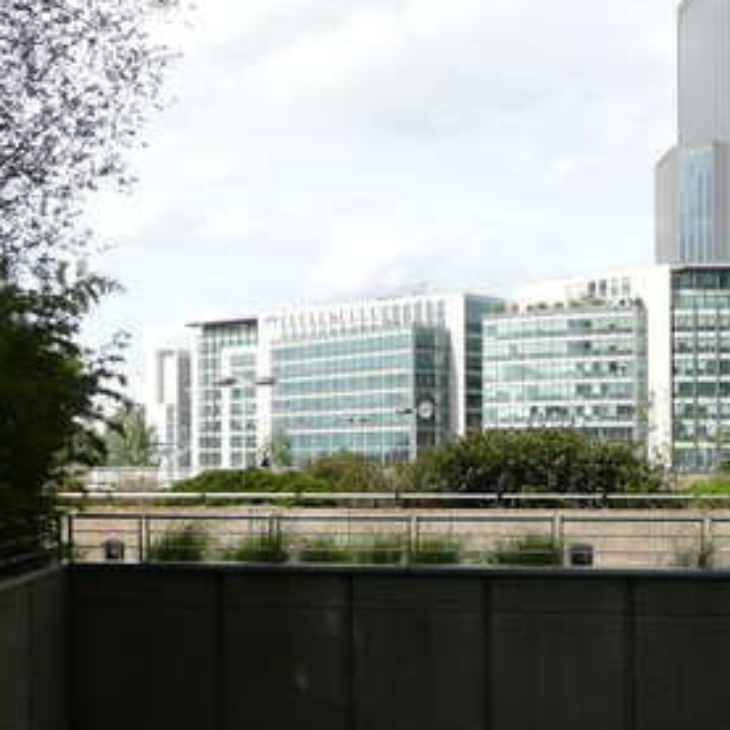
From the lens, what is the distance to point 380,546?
46.5 ft

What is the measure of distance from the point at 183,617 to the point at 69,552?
148cm

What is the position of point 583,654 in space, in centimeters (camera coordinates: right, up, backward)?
(238, -316, -1349)

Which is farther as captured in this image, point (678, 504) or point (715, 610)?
point (678, 504)

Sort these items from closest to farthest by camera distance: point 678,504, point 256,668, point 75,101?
1. point 75,101
2. point 256,668
3. point 678,504

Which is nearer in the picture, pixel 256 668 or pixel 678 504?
pixel 256 668

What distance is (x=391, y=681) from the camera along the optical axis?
45.6ft

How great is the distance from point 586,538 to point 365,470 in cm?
1182

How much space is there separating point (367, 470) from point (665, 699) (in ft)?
41.6

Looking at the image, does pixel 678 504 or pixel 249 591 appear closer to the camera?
pixel 249 591

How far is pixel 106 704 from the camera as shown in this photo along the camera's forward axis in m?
14.2

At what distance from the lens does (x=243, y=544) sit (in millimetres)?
14466

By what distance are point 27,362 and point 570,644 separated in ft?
20.8

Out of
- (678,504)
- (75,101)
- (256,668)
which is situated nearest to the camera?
(75,101)

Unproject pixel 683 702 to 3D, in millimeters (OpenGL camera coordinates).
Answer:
(3444, -3647, -13260)

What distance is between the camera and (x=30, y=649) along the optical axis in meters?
13.0

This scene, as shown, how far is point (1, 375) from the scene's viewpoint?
10805mm

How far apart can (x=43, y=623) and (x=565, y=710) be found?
18.5 feet

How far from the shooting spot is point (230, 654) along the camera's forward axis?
560 inches

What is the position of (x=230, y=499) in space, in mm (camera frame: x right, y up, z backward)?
(-1697, -1720, -16207)

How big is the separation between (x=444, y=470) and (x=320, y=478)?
331 cm

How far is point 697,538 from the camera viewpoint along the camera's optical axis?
13444mm

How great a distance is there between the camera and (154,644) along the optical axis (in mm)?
14296
